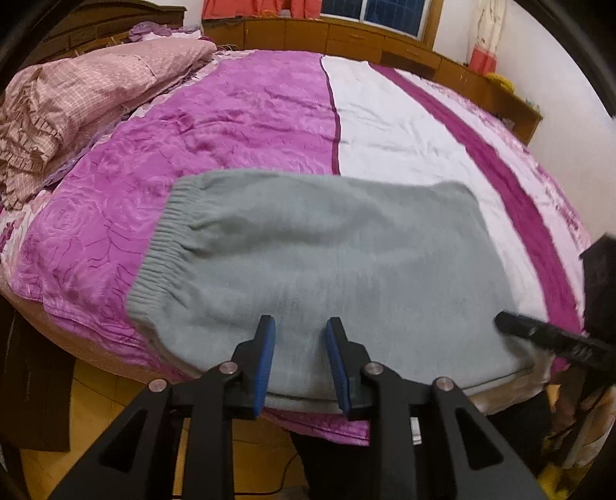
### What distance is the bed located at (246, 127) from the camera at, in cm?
28.9cm

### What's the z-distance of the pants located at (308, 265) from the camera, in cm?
15.0cm

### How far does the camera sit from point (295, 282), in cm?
14.2cm

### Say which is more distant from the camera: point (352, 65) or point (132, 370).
point (352, 65)

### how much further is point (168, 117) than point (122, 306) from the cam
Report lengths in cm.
17.2cm

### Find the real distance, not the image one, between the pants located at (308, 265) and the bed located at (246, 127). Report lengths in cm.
25.1cm

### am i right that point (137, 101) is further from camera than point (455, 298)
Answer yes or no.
yes

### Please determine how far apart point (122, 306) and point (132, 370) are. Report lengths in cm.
6.7cm

